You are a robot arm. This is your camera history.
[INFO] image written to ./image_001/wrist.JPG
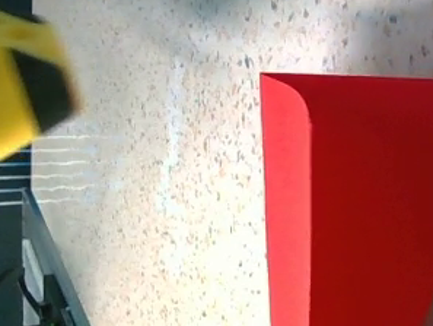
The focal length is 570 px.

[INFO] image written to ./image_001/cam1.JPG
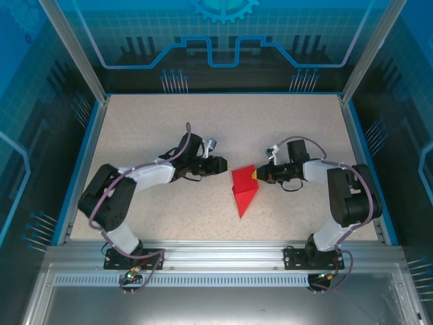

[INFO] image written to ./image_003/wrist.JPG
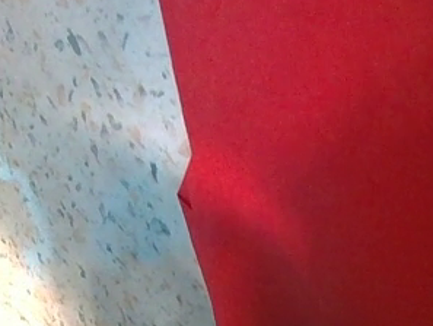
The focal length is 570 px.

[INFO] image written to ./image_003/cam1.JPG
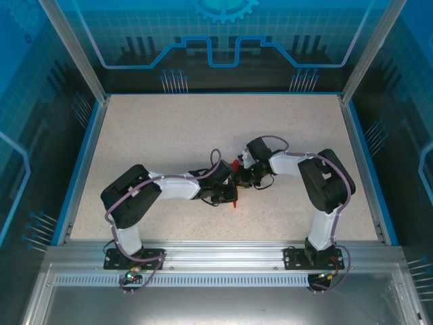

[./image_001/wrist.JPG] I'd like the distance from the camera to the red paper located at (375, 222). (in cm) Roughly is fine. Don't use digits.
eleven centimetres

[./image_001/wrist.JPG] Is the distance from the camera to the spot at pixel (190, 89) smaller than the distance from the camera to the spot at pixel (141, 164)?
yep

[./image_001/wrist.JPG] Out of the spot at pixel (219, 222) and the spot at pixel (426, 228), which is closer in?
the spot at pixel (426, 228)

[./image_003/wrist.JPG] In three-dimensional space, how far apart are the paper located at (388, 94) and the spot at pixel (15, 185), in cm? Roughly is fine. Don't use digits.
twelve centimetres

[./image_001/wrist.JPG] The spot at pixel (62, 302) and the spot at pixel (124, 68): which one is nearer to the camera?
the spot at pixel (124, 68)

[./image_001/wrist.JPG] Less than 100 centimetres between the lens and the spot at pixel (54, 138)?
yep

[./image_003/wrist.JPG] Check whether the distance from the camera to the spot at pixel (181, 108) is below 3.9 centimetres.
nope

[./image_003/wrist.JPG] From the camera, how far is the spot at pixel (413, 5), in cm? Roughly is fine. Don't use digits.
six centimetres

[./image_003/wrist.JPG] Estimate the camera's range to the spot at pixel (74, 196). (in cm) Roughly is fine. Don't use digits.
fourteen centimetres

